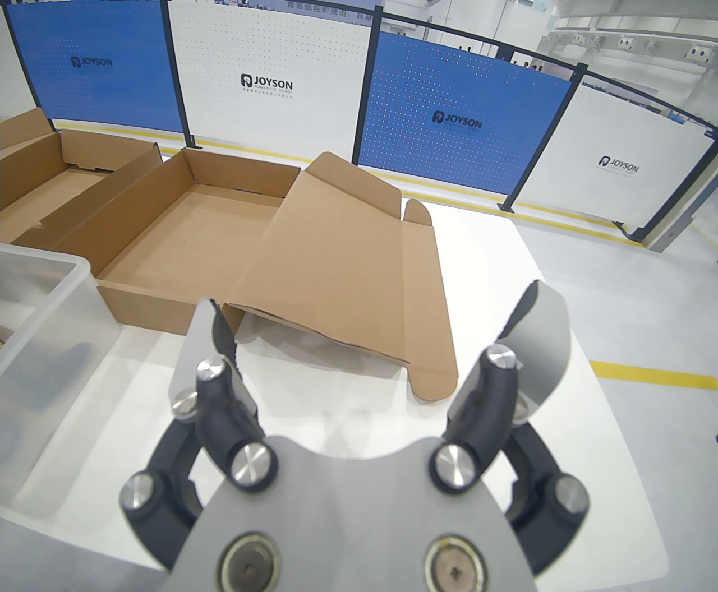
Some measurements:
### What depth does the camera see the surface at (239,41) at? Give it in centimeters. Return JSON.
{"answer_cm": 180.2}

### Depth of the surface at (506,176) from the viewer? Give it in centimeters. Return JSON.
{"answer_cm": 232.5}

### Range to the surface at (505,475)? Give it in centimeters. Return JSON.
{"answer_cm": 25.1}

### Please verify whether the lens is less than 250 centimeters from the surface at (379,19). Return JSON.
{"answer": true}

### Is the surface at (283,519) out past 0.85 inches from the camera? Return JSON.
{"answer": true}

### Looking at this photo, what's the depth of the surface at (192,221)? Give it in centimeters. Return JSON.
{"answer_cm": 42.5}

